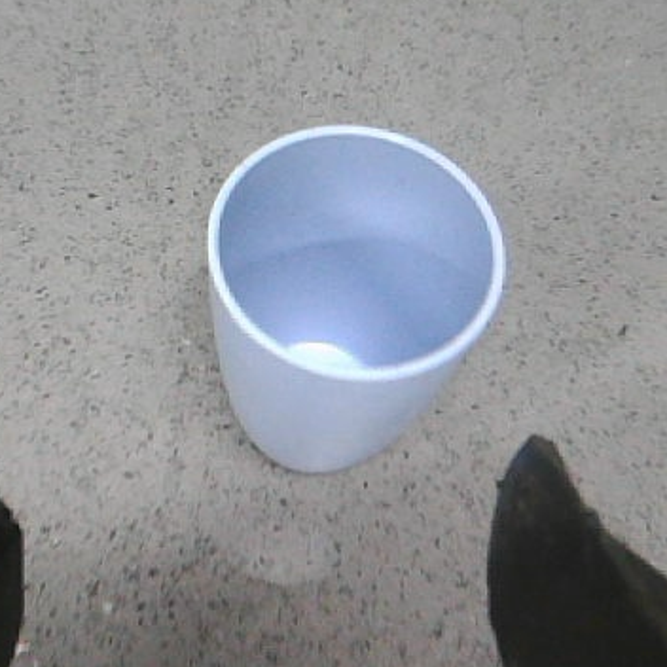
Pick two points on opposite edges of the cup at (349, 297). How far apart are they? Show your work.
Actual span ~ 7.3 cm
Edge pixels: (213, 306), (501, 287)
Apparent span = sqrt((501 - 213)**2 + (306 - 287)**2) = 289 px
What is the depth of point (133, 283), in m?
0.35
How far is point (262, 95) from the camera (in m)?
0.40
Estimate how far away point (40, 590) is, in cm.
29.8
